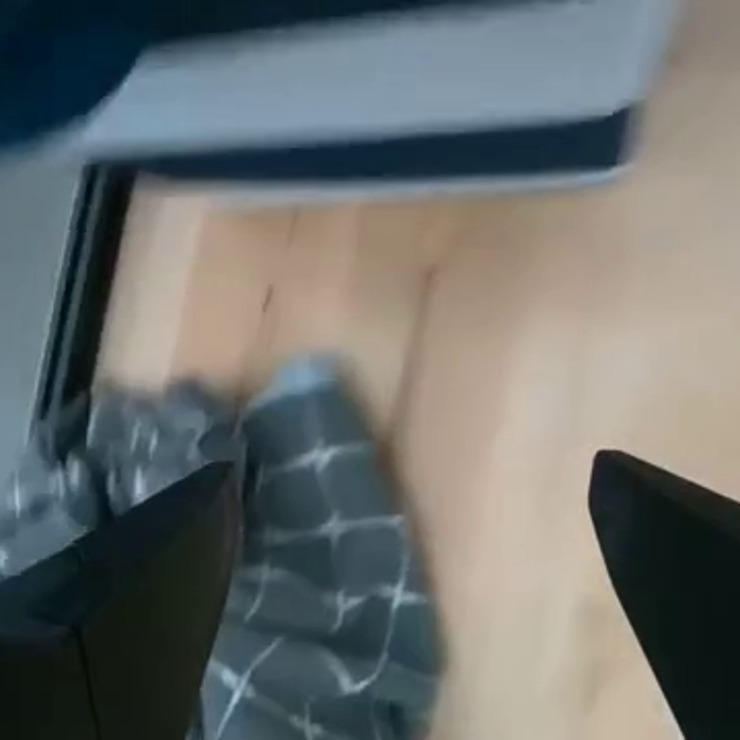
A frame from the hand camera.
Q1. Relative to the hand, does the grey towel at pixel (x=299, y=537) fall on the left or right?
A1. Left

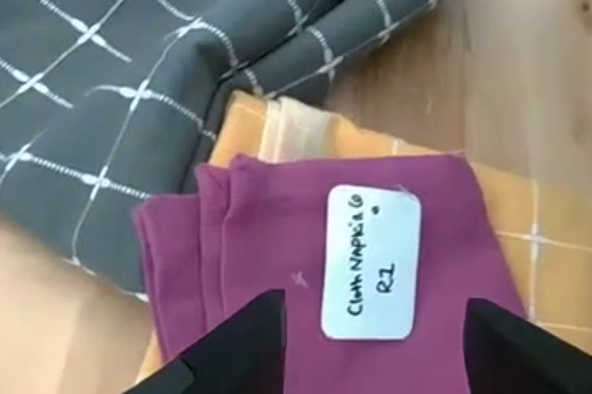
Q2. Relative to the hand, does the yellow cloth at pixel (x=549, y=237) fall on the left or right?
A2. Right

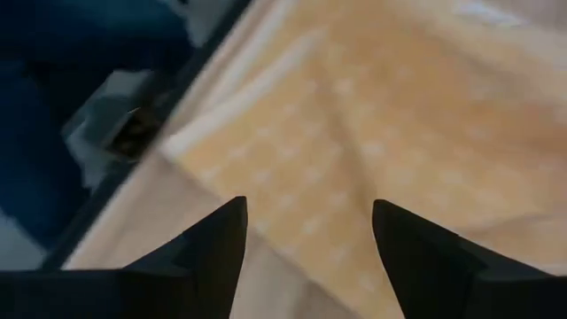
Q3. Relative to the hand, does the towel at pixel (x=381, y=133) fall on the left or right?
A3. Right

